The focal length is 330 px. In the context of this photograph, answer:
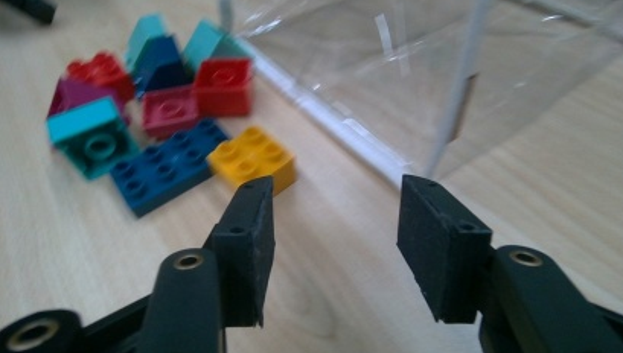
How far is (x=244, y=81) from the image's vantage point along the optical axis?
19.8cm

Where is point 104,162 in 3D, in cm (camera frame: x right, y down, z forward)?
(-11.5, -0.8, 18.3)

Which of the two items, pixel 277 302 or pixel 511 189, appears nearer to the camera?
pixel 277 302

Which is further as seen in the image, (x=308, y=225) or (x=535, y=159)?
(x=535, y=159)

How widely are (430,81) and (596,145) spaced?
10.3 cm

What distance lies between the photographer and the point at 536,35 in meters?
0.263

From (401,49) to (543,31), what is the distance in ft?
0.396

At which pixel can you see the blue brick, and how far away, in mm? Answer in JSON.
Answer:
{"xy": [166, 168], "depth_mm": 172}

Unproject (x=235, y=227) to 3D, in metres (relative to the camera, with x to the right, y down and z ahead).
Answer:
(-0.017, 0.011, 0.073)

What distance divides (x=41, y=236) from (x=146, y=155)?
0.062m

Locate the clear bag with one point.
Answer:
(445,63)

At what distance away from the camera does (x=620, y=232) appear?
15.7 cm

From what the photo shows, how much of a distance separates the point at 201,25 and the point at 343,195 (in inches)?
6.13

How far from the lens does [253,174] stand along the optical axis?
15.4 centimetres

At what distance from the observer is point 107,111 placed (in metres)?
0.168

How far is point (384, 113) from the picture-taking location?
0.210m

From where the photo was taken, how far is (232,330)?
0.133 meters

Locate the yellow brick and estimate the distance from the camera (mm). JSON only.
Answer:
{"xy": [252, 159], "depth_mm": 157}

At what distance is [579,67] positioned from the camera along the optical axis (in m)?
0.236

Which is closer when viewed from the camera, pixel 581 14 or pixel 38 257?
pixel 38 257
